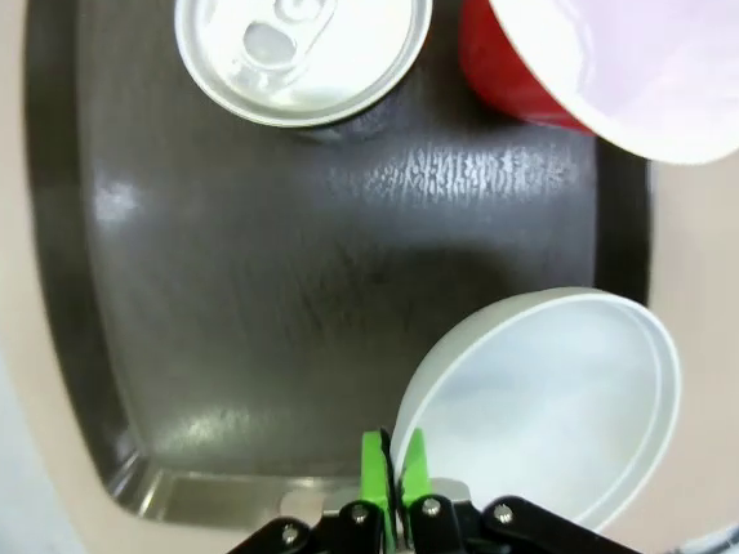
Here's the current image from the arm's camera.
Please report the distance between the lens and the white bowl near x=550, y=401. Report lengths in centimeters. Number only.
15.4
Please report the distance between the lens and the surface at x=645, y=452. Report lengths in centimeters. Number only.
14.8
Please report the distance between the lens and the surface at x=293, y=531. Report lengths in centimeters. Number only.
8.8
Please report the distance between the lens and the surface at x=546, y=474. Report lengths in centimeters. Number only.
15.7
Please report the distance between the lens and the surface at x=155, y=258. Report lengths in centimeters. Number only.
19.9
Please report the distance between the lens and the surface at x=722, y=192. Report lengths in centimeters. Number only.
21.5
